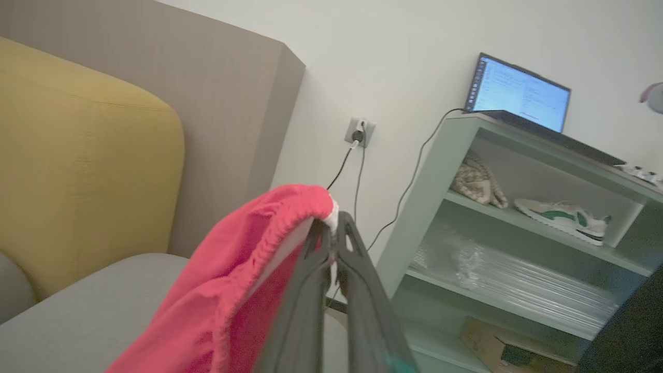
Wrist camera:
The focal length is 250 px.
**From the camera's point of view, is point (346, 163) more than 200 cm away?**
No.

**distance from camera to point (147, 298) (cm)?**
44.1 cm.

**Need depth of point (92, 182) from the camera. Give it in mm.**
465 mm.

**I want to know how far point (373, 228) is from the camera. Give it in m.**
1.027 m.

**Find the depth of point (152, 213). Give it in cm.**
63.8 cm.

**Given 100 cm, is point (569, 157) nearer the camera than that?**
Yes.

